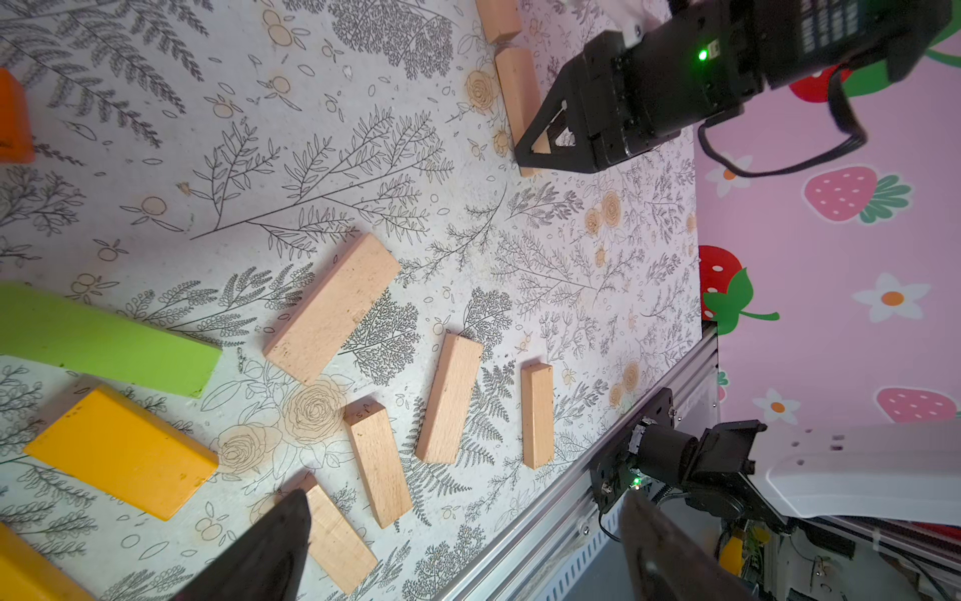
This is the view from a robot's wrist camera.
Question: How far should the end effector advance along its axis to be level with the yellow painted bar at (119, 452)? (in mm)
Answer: around 43 mm

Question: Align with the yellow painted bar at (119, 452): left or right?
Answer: left

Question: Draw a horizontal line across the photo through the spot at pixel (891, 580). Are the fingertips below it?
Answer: no

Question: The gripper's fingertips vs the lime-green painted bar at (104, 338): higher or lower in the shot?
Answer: lower

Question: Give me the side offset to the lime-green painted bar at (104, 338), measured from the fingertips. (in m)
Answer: 0.155 m left

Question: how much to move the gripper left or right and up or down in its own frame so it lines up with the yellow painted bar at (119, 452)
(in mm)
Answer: 152 mm left, 29 mm down

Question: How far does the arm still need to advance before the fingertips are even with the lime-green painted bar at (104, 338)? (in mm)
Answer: around 61 mm

